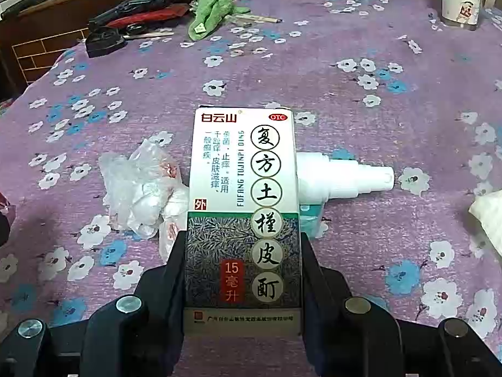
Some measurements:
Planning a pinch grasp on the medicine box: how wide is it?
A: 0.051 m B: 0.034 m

B

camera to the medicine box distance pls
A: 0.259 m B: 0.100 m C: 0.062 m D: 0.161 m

B

